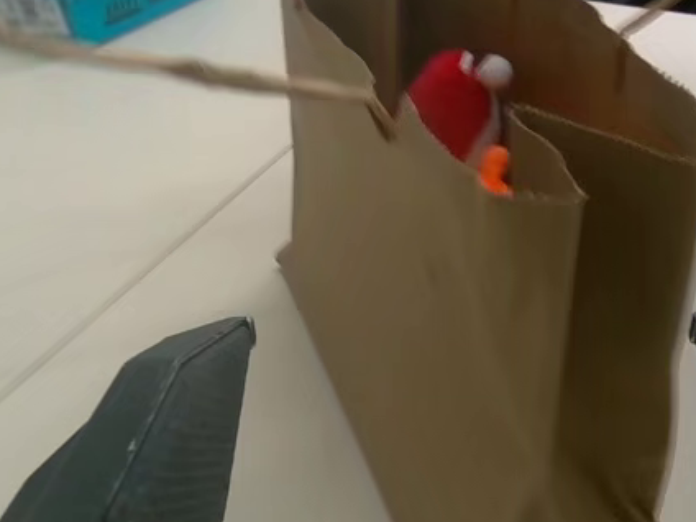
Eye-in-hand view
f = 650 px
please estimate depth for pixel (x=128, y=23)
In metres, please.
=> I'd say 0.732 m.
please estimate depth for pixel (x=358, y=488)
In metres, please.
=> I'd say 0.251 m.
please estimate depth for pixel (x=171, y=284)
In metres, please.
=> I'd say 0.371 m.
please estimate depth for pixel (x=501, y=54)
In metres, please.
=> I'd say 0.238 m.
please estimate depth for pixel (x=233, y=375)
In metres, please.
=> I'd say 0.091 m.
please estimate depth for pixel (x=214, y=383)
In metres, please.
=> I'd say 0.084 m.
